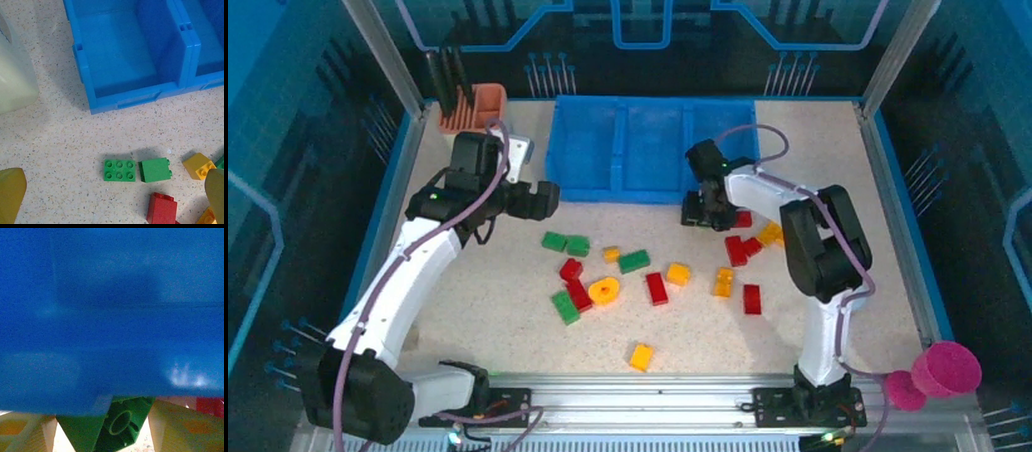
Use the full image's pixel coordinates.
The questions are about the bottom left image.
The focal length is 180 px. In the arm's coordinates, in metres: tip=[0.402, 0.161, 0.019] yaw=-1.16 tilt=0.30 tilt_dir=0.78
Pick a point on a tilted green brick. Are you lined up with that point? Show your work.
Tilted green brick: pixel (108, 426)
Spot straight below the gripper: (102, 409)
Offset right in the image ≈ 0.005 m
Offset up in the image ≈ 0.003 m
Image right, in the arm's axes = (cos(yaw), sin(yaw)) = (cos(-1.16), sin(-1.16)) = (0.399, -0.917)
Image up, in the arm's axes = (-sin(yaw), cos(yaw)) = (0.917, 0.399)
Move = offset right × image right + offset up × image up = 0.005 × (0.399, -0.917) + 0.003 × (0.917, 0.399) = (0.005, -0.003) m
New position = tip + move = (0.402, 0.161) + (0.005, -0.003) = (0.407, 0.158) m
Distance to move = √(0.005² + (-0.003)²) = 0.006 m
Lined up (within 0.02 m)? 0.006 < 0.02, so yes
